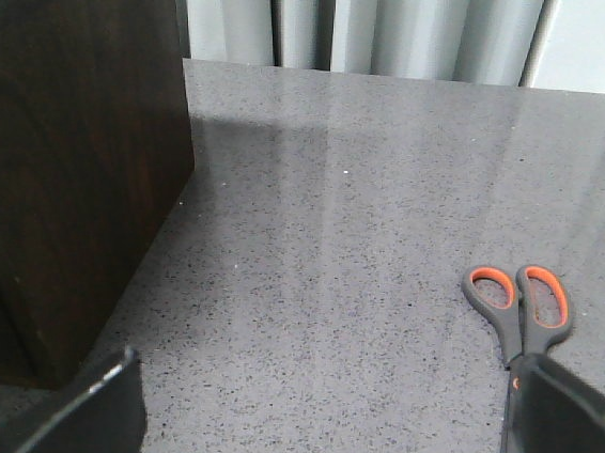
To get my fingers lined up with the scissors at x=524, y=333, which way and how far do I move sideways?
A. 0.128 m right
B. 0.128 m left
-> A
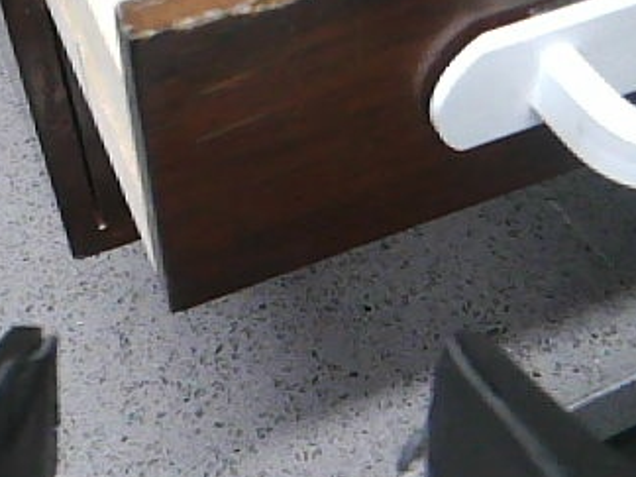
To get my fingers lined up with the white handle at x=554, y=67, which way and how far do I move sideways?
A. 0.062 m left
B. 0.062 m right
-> B
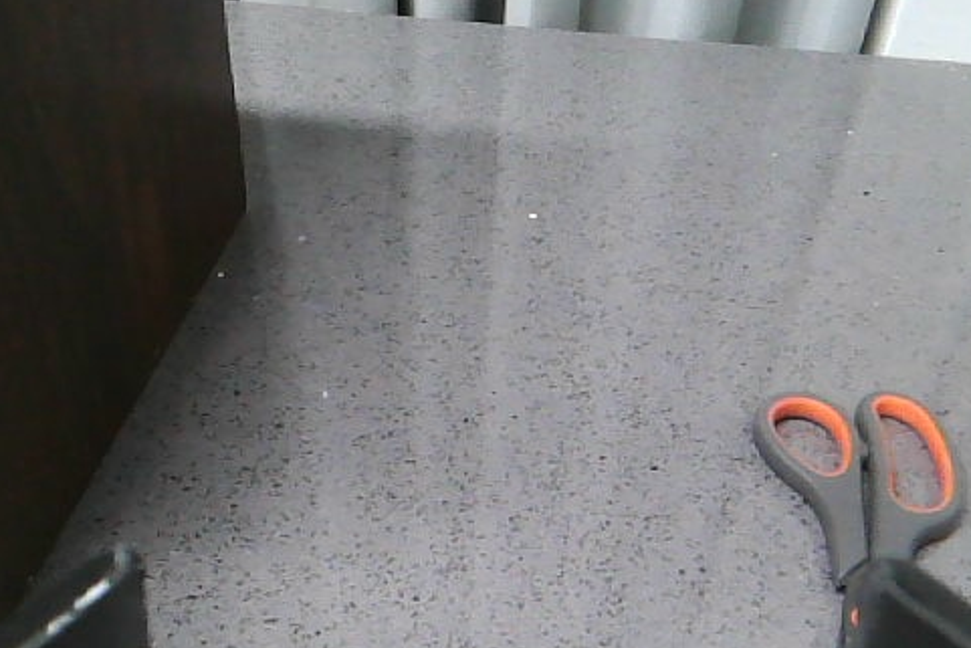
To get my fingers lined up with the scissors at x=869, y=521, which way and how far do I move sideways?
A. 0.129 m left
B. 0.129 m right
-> B
